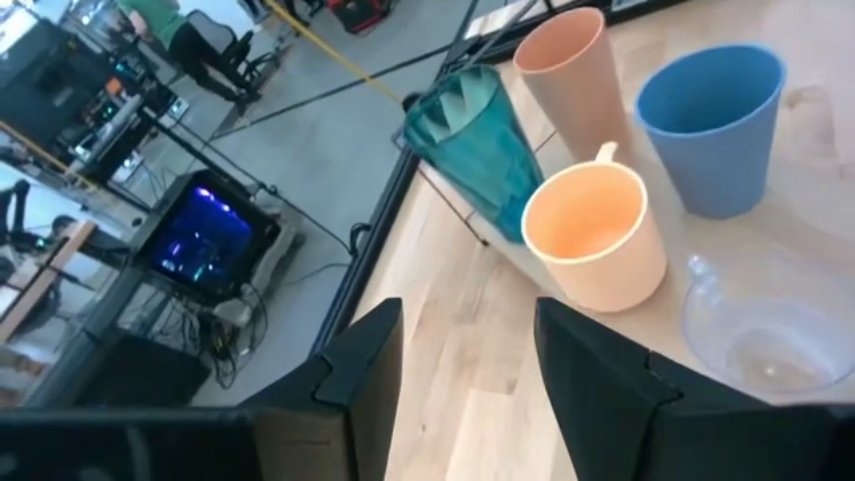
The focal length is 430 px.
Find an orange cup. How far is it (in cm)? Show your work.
Position in the image: (592, 238)
Edge pixels: (559, 174), (642, 299)
Size in the image = √((642 − 559)² + (299 − 174)²) = 150 px
Actual size ≈ 10.9 cm
Depth = focal length × actual size ÷ size in the image = 430 × 10.9 ÷ 150 = 31.2 cm
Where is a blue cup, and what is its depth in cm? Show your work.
Position in the image: (708, 99)
Edge pixels: (688, 211), (718, 47)
Size in the image = √((718 − 688)² + (211 − 47)²) = 167 px
Actual size ≈ 11.6 cm
Depth = focal length × actual size ÷ size in the image = 430 × 11.6 ÷ 167 = 29.9 cm
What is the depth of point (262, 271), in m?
2.276
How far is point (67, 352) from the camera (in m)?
2.009
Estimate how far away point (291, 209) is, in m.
2.530
